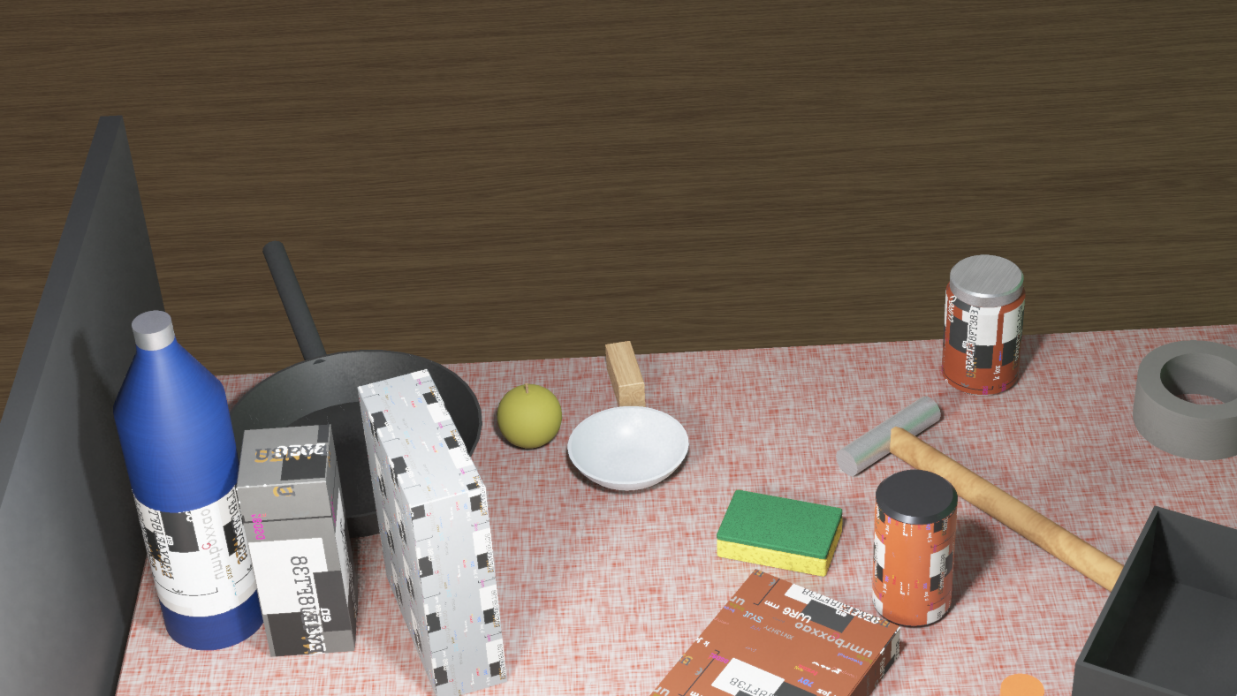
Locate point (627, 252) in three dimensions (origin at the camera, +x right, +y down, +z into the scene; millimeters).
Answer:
(15, -160, 3576)

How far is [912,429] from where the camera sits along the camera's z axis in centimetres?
195.1

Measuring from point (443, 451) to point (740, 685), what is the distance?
299 mm

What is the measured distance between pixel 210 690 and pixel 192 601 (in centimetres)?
7.4

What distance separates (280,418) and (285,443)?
311 millimetres

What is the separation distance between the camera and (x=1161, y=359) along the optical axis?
196.7 centimetres

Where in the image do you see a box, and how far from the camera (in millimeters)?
(434, 533), 1628 millimeters

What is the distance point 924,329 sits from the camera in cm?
337.1

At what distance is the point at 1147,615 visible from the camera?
5.810 feet

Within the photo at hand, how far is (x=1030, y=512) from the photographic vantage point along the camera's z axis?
1.844 m

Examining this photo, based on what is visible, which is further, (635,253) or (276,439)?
(635,253)

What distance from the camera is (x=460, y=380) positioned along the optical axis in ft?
6.547

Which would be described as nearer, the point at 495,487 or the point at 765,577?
the point at 765,577

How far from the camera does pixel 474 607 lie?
5.536ft

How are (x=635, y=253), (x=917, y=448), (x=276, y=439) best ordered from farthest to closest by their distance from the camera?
(x=635, y=253) → (x=917, y=448) → (x=276, y=439)

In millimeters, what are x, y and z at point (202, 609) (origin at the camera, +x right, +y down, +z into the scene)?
(-342, 215, 1764)

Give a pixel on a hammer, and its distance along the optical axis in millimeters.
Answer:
[973,488], 1876 millimeters

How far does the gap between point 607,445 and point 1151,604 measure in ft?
1.663

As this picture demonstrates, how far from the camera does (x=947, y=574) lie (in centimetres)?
175.3
